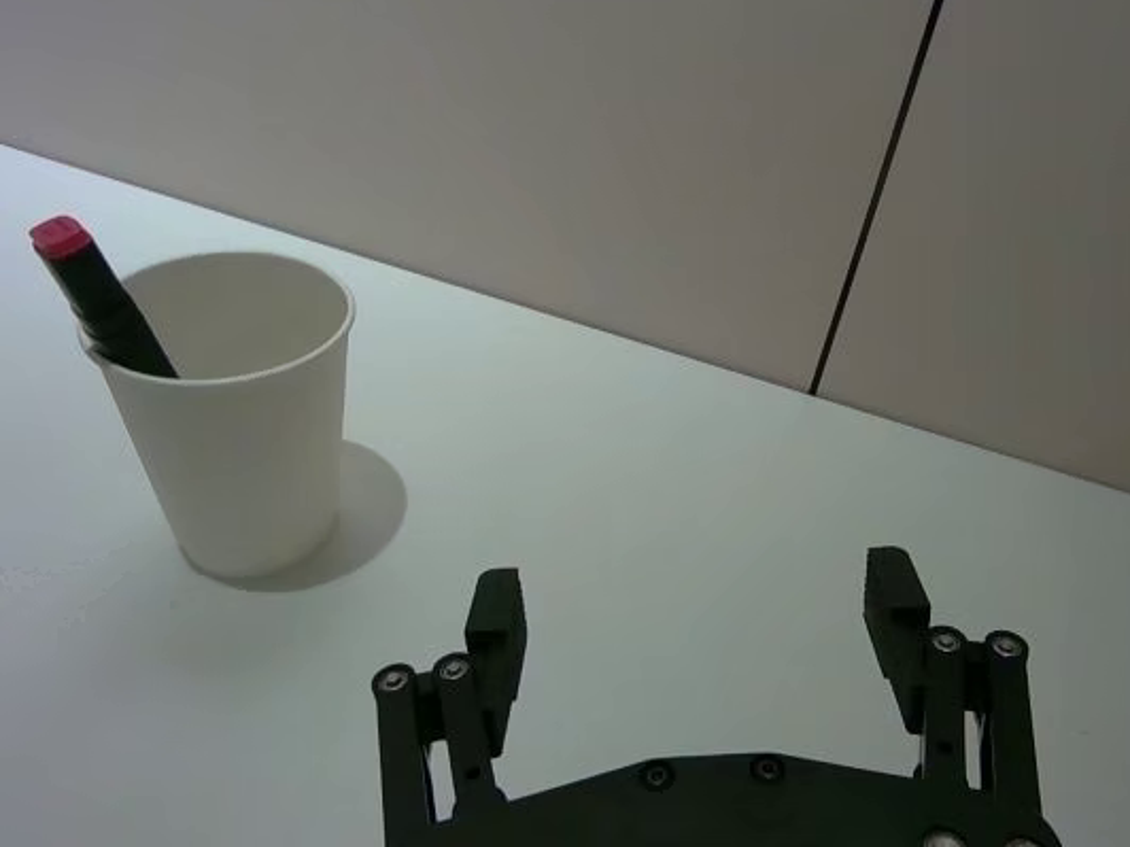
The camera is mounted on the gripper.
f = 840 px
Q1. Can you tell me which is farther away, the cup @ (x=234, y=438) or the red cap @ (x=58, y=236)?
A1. The cup

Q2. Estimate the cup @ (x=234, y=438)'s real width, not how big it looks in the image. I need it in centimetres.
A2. 8.1 centimetres

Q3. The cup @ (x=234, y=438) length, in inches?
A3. 5.1 inches

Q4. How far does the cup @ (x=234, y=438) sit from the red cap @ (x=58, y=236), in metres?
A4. 0.083 metres

